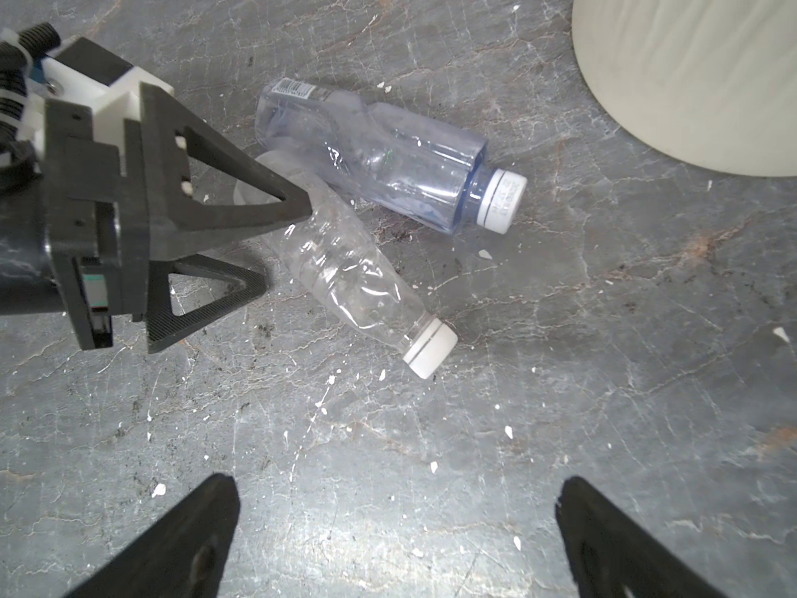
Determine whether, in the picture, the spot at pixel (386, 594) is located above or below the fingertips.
In the picture, the spot at pixel (386, 594) is below the fingertips.

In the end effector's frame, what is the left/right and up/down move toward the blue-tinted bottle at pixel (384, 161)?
The gripper should go 5 mm to the left and 67 mm up.

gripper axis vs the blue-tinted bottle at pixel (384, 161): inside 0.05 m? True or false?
False.

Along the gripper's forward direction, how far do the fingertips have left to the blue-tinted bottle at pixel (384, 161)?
The blue-tinted bottle at pixel (384, 161): 145 mm.

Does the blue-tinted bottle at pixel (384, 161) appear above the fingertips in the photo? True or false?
True.

